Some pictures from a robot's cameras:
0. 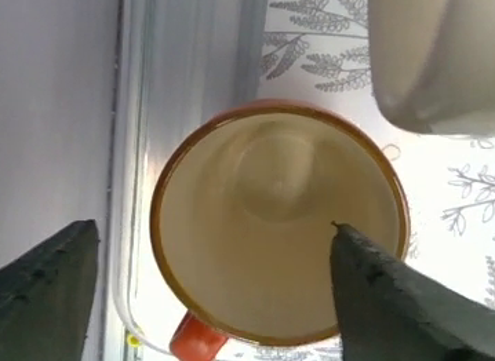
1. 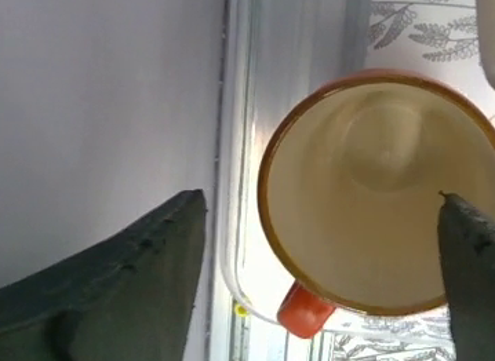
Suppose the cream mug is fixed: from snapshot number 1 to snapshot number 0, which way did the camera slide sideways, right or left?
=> right
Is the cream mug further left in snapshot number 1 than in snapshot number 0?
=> no
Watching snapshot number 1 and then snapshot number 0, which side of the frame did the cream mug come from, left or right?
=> right
